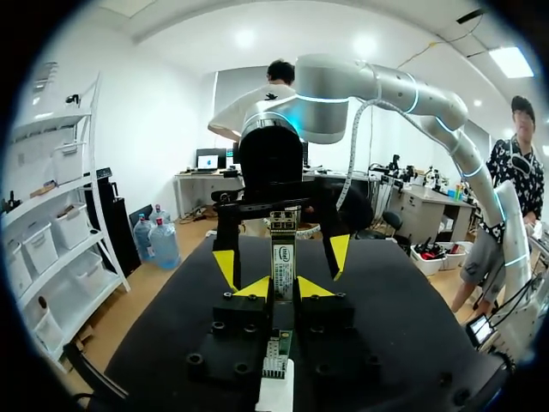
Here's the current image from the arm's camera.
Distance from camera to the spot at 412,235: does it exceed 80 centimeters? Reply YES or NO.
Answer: YES
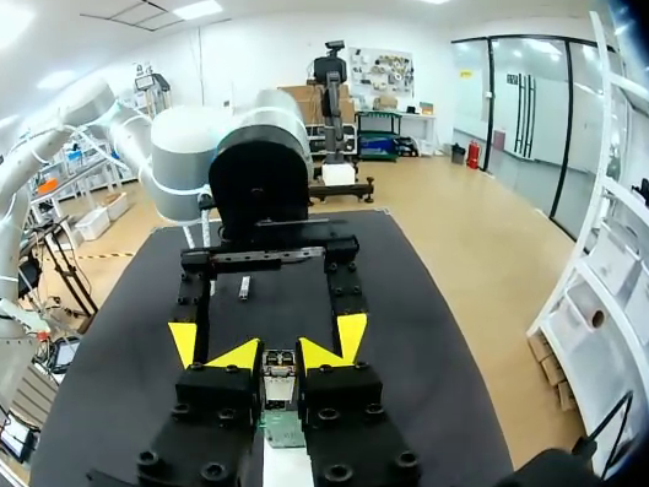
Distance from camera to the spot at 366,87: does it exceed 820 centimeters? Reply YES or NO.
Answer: NO
